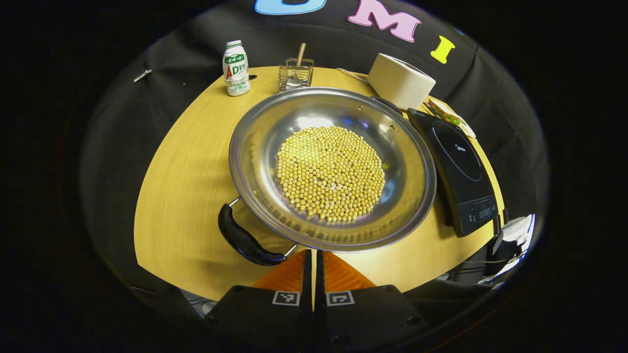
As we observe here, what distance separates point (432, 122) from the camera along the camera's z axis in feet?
0.990

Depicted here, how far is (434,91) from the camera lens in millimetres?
532

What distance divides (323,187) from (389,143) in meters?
0.144

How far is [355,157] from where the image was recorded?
9.59 inches

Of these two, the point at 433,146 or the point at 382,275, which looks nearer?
the point at 382,275

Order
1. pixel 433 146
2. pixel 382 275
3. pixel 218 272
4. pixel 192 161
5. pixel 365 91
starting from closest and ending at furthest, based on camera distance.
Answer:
1. pixel 218 272
2. pixel 382 275
3. pixel 192 161
4. pixel 433 146
5. pixel 365 91

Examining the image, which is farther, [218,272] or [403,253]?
[403,253]

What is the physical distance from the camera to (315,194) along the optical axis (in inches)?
8.10

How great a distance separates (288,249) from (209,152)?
0.227 metres

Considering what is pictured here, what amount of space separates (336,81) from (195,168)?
20.16 inches

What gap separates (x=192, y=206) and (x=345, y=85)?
549 mm

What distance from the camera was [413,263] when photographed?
0.186 metres

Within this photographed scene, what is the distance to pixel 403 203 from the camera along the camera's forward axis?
192 mm

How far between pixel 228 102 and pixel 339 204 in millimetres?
379

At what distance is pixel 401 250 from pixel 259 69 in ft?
2.503

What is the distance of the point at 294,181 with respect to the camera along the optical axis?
0.209 meters

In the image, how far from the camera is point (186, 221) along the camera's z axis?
16.8 cm

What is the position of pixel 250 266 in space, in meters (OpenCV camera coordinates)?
(-0.085, 0.126, 0.160)

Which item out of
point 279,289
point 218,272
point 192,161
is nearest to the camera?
point 279,289

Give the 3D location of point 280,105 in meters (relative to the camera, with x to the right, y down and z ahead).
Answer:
(-0.055, -0.127, 0.209)

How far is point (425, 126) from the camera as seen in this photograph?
285 millimetres

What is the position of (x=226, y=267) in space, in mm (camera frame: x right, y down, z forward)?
(-119, 130, 152)

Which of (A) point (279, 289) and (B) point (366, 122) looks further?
(B) point (366, 122)
